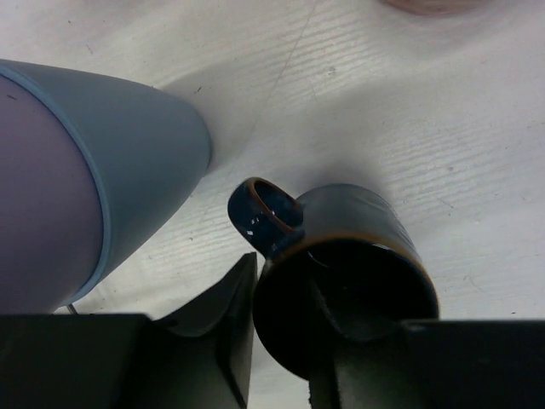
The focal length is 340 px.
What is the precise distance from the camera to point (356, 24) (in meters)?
0.154

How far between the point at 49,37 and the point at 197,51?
88mm

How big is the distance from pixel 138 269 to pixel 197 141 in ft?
0.369

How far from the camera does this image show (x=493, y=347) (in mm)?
33

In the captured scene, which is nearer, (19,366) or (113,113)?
(19,366)

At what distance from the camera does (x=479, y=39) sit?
14.7cm

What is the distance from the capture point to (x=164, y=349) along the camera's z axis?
4.1cm

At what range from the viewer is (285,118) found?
0.572 ft

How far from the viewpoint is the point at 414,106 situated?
16.1cm

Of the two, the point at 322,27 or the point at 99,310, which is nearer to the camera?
the point at 322,27

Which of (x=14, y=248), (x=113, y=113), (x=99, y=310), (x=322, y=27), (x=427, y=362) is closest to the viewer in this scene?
(x=427, y=362)

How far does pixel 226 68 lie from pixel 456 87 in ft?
0.368

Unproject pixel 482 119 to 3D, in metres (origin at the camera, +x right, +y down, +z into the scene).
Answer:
(0.096, -0.043, 0.157)

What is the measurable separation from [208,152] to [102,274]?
0.093m

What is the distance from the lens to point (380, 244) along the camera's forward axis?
103 mm

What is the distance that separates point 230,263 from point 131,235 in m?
0.104

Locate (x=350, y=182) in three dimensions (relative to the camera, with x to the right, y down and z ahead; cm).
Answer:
(3.8, -1.4, 17.8)

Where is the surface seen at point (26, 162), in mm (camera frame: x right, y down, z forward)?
(-58, -11, 76)

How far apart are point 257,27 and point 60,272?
0.453ft

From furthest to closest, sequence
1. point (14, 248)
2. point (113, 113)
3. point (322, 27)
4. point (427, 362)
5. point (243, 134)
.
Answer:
point (243, 134)
point (322, 27)
point (113, 113)
point (14, 248)
point (427, 362)

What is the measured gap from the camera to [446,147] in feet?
0.539

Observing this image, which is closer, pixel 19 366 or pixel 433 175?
pixel 19 366

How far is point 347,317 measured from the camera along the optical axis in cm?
7.4
